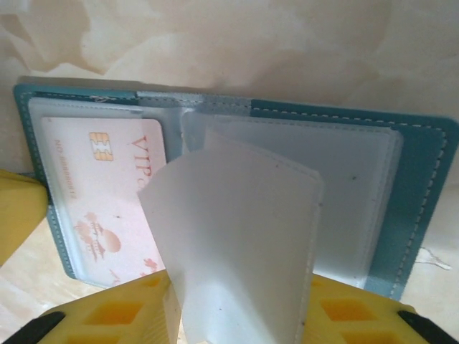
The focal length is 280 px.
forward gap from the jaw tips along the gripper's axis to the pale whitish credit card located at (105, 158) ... 3.4 cm
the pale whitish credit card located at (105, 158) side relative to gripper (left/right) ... left
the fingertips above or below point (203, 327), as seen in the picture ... above
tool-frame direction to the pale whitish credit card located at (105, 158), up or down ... up
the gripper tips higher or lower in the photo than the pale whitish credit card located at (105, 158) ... lower
